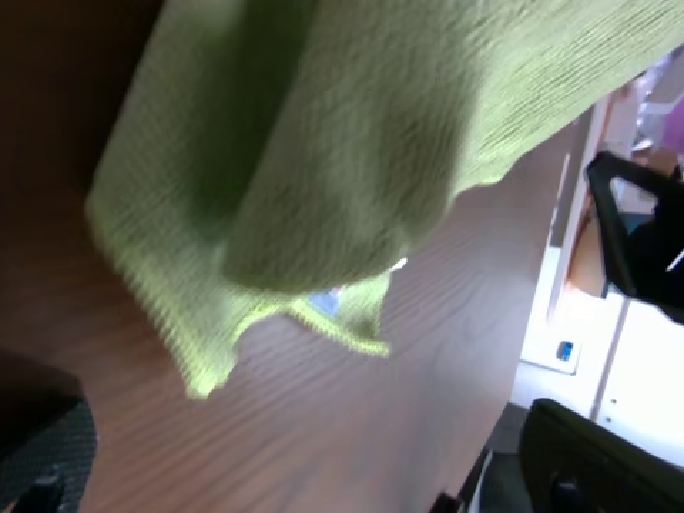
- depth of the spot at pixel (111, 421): 3.9 inches
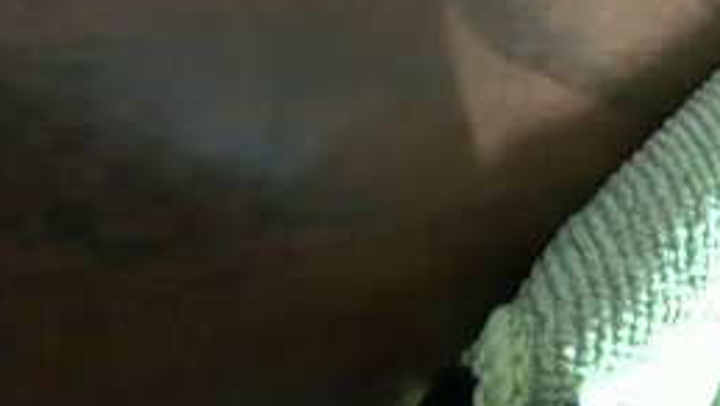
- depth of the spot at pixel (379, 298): 3.4 inches
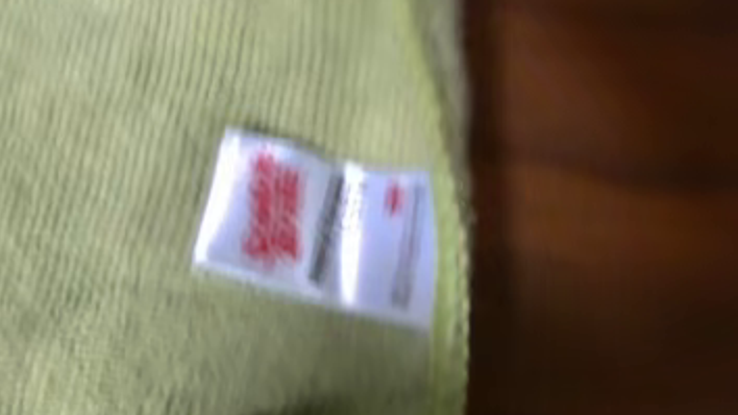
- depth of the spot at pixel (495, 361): 3.9 inches
